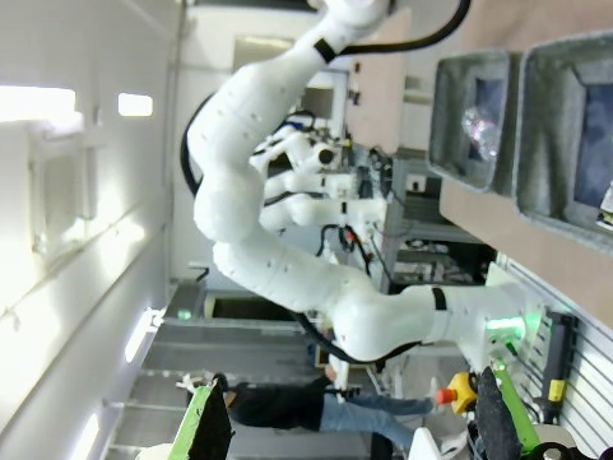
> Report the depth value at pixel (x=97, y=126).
129.3 in
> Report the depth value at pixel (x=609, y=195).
16.1 in
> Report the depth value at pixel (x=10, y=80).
80.5 in
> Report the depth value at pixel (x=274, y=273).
31.0 in
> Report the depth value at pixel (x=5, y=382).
77.8 in
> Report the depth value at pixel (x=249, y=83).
26.8 in
